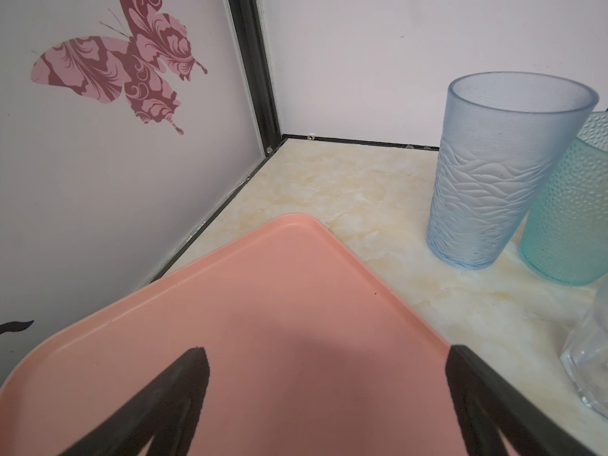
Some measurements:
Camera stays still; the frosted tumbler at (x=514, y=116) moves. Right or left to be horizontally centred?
left
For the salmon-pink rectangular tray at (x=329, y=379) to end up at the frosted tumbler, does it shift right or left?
right
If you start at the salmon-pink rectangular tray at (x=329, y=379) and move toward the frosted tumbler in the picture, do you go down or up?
up
